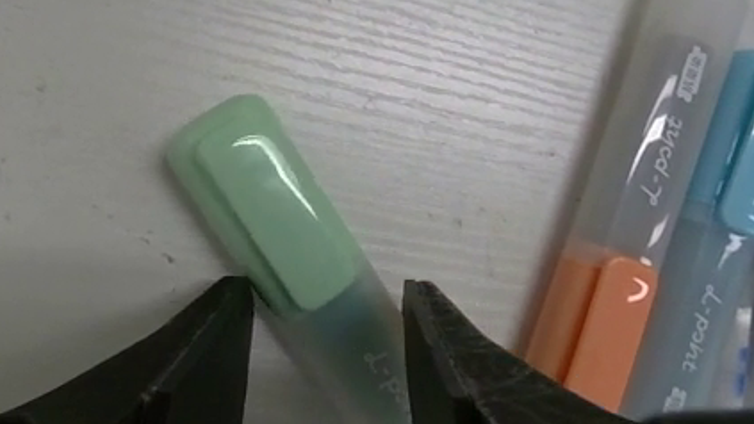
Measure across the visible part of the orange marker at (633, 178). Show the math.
Real size ≈ 2.2 cm
Edge pixels: (593, 166), (684, 195)
Size in pixels = √((684 - 593)² + (195 - 166)²) = 96 px
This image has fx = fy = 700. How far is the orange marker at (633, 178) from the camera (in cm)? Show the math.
Distance from the camera = focal length · real size / size in pixels = 700 · 2.2 / 96 = 16.0 cm
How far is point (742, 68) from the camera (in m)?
0.166
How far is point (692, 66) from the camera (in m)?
0.161
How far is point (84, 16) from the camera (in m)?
0.144
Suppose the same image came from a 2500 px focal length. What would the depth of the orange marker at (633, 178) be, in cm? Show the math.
Distance from the camera = focal length · real size / size in pixels = 2500 · 2.2 / 96 = 57.3 cm
